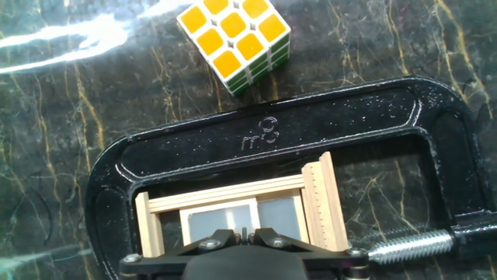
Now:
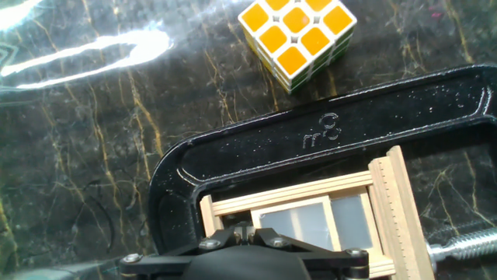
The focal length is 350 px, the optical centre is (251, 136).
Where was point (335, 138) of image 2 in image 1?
[272, 142]
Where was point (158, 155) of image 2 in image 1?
[99, 149]
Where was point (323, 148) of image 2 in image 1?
[260, 150]
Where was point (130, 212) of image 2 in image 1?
[70, 205]
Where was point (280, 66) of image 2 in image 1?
[216, 69]
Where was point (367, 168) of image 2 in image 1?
[301, 172]
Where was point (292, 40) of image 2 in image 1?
[228, 44]
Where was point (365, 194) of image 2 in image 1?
[298, 197]
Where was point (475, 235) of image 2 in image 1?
[397, 241]
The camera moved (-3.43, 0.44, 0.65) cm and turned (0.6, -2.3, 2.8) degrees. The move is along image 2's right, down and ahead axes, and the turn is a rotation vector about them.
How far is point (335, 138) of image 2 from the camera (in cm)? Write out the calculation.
Match in image 1: (272, 142)
Lens distortion: small
With the camera's turn undone = (272, 142) rotated by (-0.6, 2.3, -2.8) degrees = (287, 144)
Shift in x = 287 - 335 = -48 px
Pixels from centre = 287 - 251 = 36 px
Depth = (focal length * move right - pixels from centre * move ahead) / shift = (350 * (-3.43) - 36 * 0.65) / (-48) = (-1200.5 - 23.4) / (-48) = -1223.9 / (-48) = 25.5 cm
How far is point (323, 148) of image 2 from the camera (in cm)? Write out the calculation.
Match in image 1: (260, 150)
Lens distortion: small
With the camera's turn undone = (260, 150) rotated by (-0.6, 2.3, -2.8) degrees = (275, 153)
Shift in x = 275 - 323 = -48 px
Pixels from centre = 275 - 251 = 24 px
Depth = (focal length * move right - pixels from centre * move ahead) / shift = (350 * (-3.43) - 24 * 0.65) / (-48) = (-1200.5 - 15.6) / (-48) = -1216.1 / (-48) = 25.3 cm
